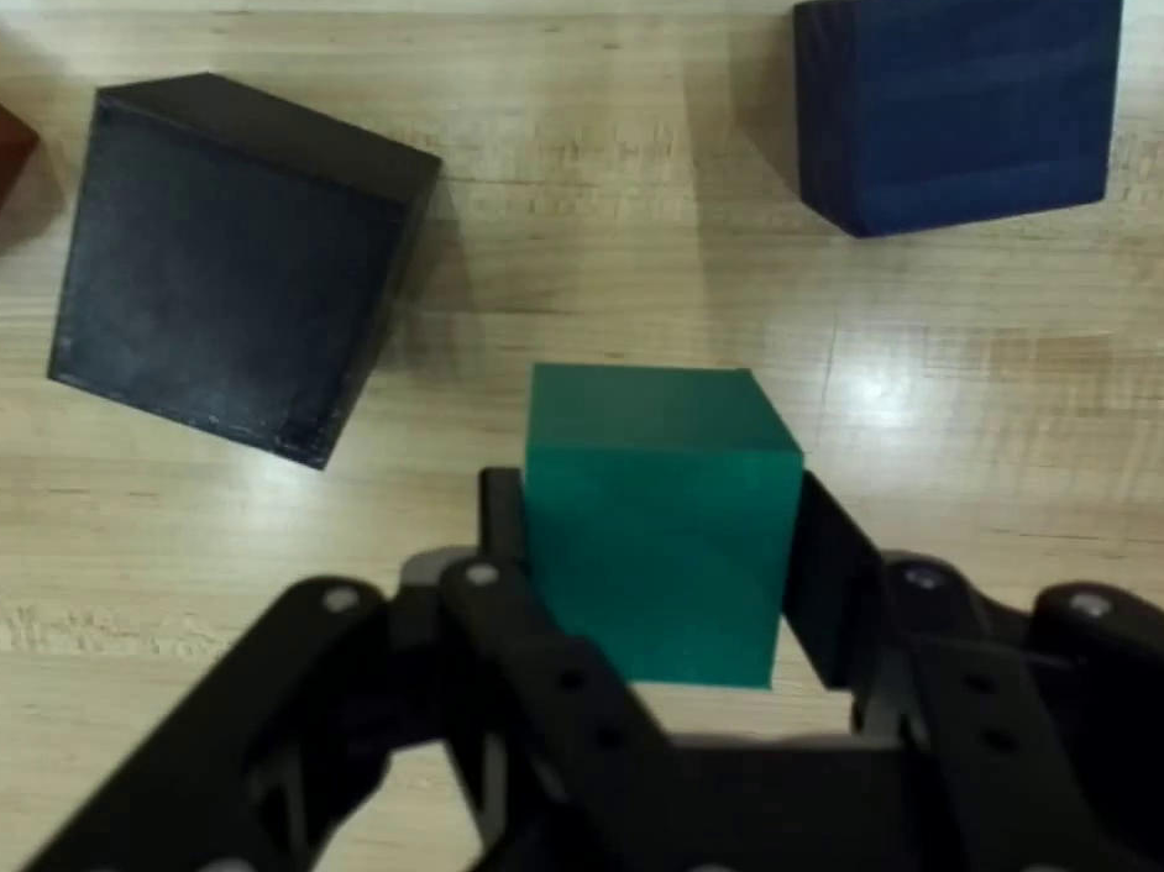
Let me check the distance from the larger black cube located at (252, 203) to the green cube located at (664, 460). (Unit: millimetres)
about 99 millimetres

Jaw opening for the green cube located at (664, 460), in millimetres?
about 43 millimetres

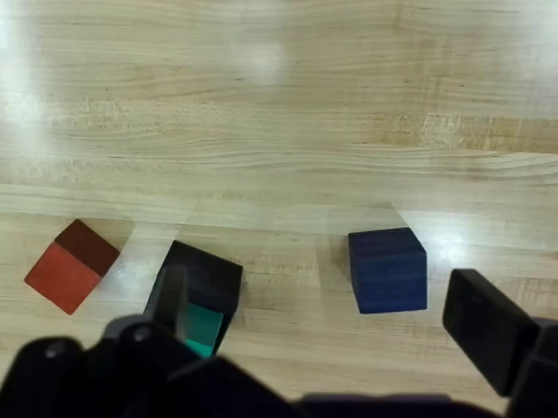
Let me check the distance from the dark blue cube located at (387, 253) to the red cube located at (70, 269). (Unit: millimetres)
about 250 millimetres

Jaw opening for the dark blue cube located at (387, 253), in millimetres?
about 55 millimetres

